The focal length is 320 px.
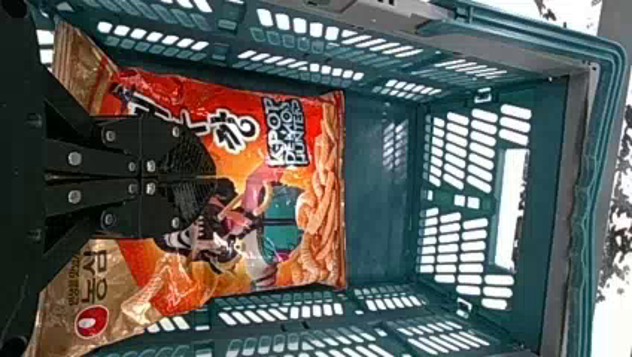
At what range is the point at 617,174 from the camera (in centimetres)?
171.7
